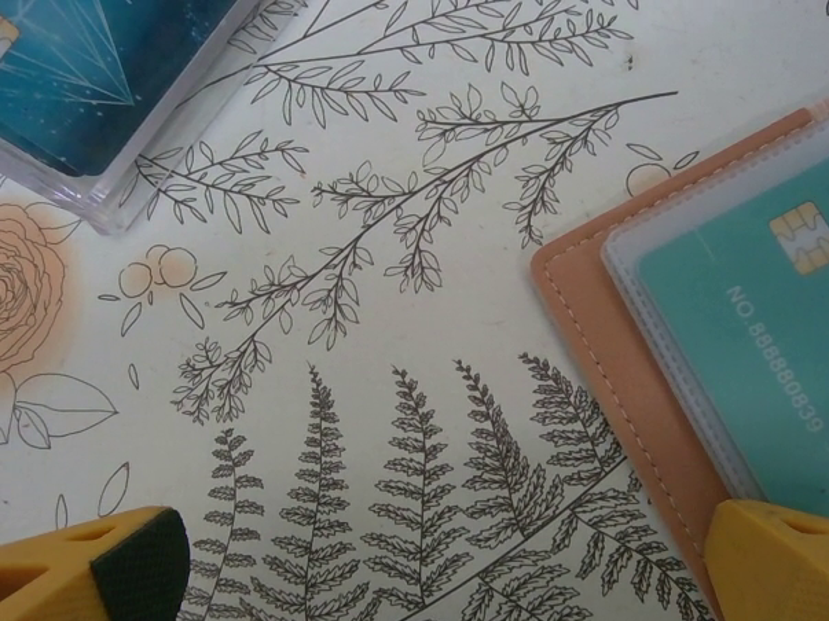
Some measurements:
To move the card holder seen at 600,330 toward the frame edge it is already nearest, should the wrist yaw right or left?
Left

If the left and right halves of the photo were swapped, would the teal credit card seen at 765,294 end up in the right half?
No

